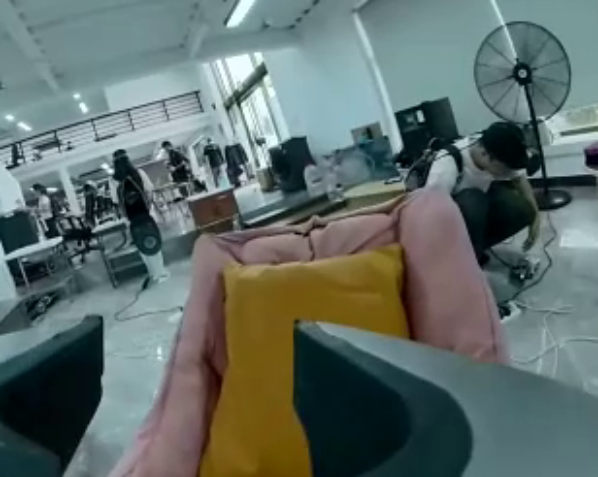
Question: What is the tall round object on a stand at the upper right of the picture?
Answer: A pedestal fan

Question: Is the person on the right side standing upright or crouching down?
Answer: Crouching down

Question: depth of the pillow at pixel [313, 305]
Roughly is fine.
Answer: It's roughly 58cm from the lens.

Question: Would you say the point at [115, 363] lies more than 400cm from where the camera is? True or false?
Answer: false

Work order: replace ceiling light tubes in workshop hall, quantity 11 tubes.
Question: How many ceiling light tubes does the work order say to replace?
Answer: The work order says to replace 11 tubes.

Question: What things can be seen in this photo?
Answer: There is a pink padded seat or container with a yellow cushion, a large fan, several people, cables on the floor, tables, a balcony railing and dark gripper jaws.

